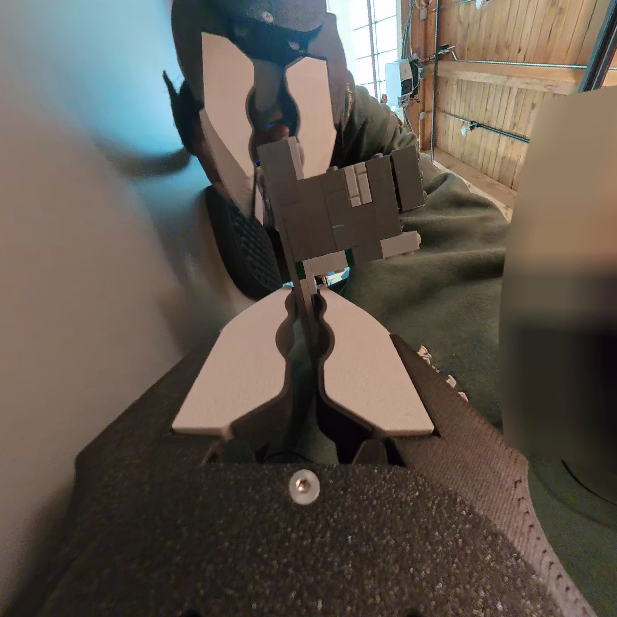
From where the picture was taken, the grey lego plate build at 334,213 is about 11 cm away.
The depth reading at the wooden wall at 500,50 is 298 cm.
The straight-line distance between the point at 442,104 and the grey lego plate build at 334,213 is 578 cm.
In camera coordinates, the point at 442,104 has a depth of 429 cm.
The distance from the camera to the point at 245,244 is 28 cm.
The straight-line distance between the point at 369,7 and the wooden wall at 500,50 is 264 cm.
